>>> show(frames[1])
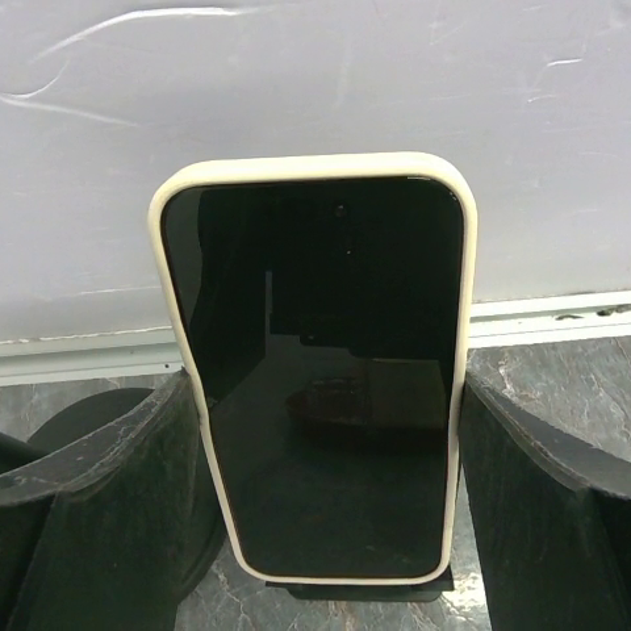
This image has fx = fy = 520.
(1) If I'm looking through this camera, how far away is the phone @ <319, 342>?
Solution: 5.2 inches
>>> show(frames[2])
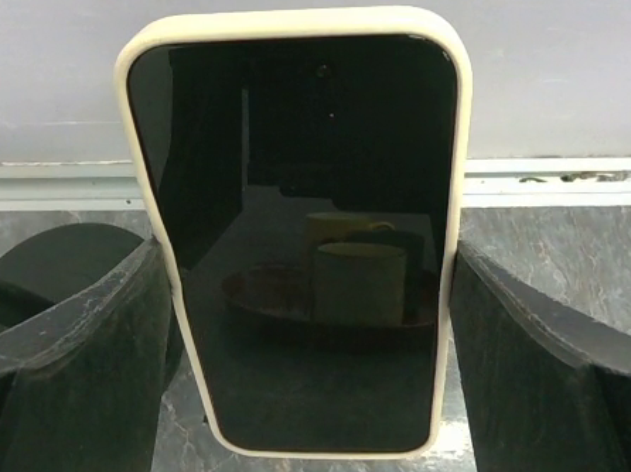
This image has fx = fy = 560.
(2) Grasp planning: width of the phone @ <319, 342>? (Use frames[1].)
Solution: 2.9 inches
